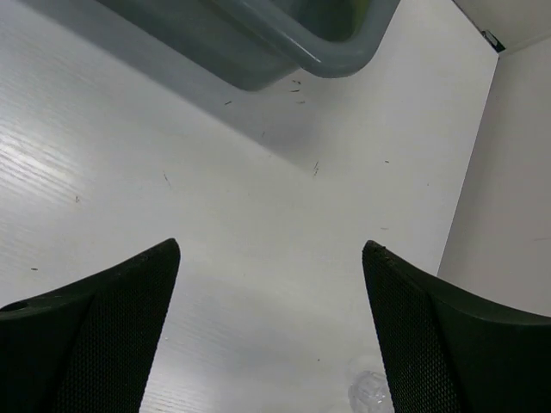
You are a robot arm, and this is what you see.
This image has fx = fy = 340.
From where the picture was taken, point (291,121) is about 36.4 centimetres away.
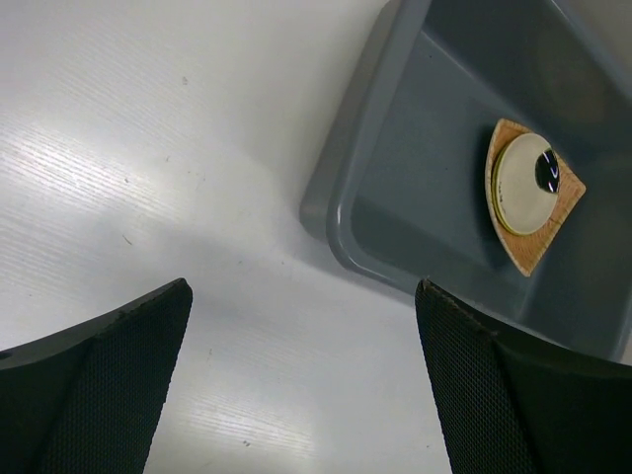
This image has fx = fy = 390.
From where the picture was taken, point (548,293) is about 62.6 centimetres away.
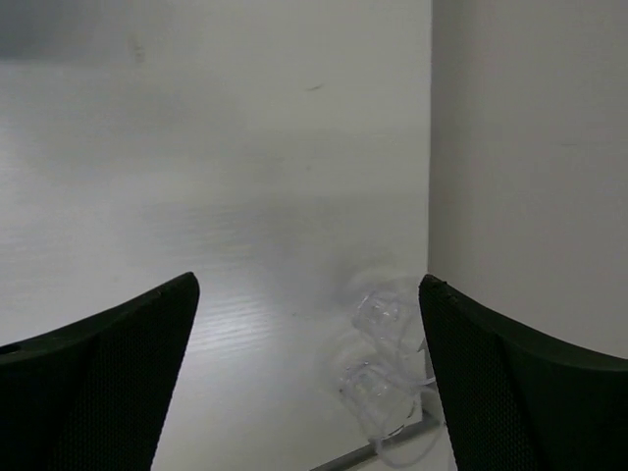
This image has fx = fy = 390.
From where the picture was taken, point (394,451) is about 37.5 centimetres away.
